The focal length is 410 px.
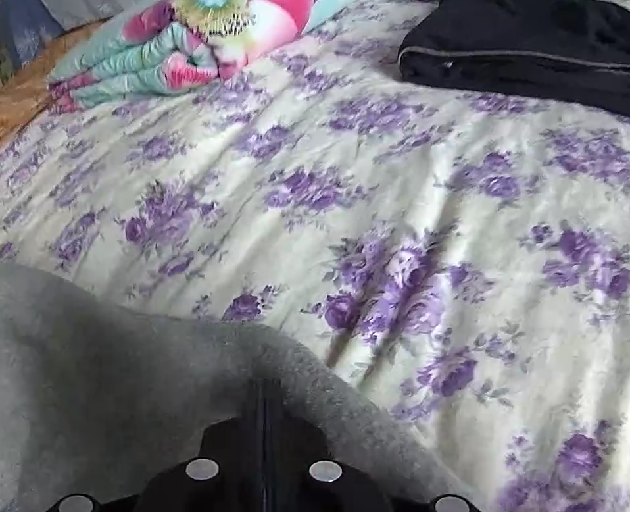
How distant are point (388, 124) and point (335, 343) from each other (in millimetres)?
178

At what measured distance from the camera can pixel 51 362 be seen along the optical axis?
141 mm

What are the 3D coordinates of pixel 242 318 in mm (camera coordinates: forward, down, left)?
(183, 29, 33)

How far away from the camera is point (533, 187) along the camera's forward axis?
19.6cm

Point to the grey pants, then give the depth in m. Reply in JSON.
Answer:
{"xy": [12, 353], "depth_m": 0.139}

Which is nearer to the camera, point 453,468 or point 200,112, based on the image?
point 453,468

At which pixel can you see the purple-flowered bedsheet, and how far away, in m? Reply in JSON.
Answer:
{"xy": [460, 235], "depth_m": 0.183}

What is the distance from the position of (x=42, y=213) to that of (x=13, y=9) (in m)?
1.37

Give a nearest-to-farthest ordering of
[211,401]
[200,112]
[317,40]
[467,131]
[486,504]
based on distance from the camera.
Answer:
[486,504] → [211,401] → [467,131] → [200,112] → [317,40]

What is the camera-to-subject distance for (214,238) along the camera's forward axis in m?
0.23

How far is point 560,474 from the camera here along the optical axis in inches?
3.89

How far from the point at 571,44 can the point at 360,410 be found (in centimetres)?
34.9

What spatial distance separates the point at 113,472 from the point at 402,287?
0.14 meters

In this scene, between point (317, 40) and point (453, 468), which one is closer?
point (453, 468)

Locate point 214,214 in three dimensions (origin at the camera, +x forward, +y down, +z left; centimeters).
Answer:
(24.4, -2.6, 6.1)

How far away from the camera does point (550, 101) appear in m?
0.26

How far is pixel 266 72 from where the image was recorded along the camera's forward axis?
383mm

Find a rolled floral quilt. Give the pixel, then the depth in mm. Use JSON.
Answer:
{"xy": [223, 18], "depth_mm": 351}

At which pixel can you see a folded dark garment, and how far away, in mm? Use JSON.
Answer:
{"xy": [545, 44], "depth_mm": 272}

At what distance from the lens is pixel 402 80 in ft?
1.08

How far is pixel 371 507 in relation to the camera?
6.5cm
